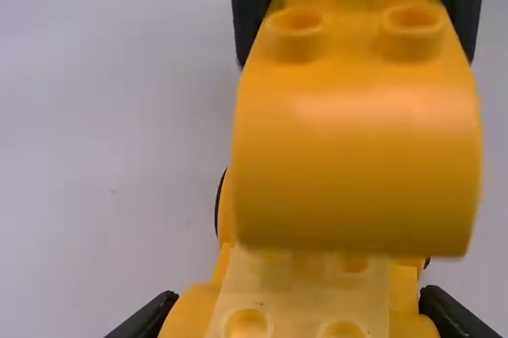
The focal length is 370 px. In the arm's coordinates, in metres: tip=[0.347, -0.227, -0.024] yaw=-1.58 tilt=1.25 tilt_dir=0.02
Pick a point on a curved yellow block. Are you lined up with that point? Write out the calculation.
Curved yellow block: pixel (358, 162)
Spot straight below the gripper: (301, 309)
Gap right in the picture ≈ 0.014 m
Gap up in the picture ≈ -0.006 m (measured in the arm's xy plane; from this camera angle, the point appears above the landing spot)
Picture right, in the arm's axes = (cos(yaw), sin(yaw)) = (cos(-1.58), sin(-1.58)) = (-0.009, -1.000)
Picture up, in the arm's axes = (-sin(yaw), cos(yaw)) = (1.000, -0.009)
Move = gap right × picture right + gap up × picture up = 0.014 × (-0.009, -1.000) + (-0.006) × (1.000, -0.009) = (-0.006, -0.014) m
Target = tip + move = (0.347, -0.227) + (-0.006, -0.014) = (0.341, -0.241) m
Distance to move = √((-0.006)² + (-0.014)²) = 0.015 m
Lined up (within 0.02 m)? 0.015 < 0.02, so yes
